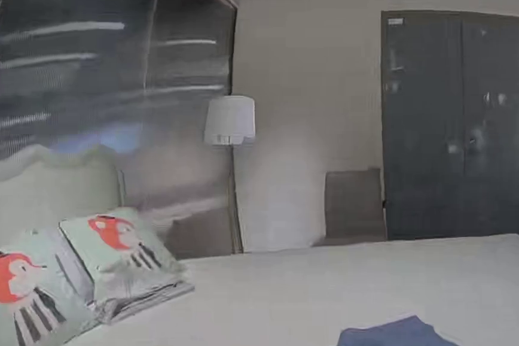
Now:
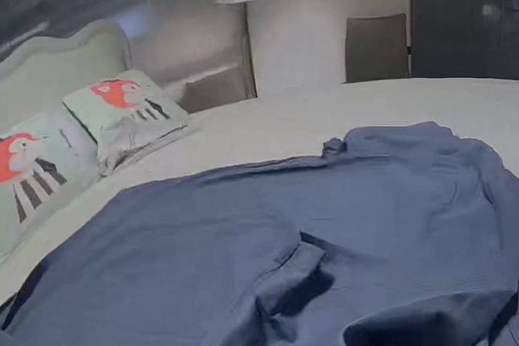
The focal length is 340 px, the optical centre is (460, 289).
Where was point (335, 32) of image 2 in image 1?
[314, 176]
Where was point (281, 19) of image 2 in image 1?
[265, 163]
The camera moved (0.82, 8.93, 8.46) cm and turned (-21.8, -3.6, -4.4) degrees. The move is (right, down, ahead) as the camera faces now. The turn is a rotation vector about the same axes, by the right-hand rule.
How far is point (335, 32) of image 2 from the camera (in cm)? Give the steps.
Match in image 1: (314, 176)
Lens distortion: too large to triangulate
Depth ≈ 206.0 cm
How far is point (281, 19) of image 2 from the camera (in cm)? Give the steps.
Match in image 1: (265, 163)
Lens distortion: too large to triangulate
Depth ≈ 189.7 cm
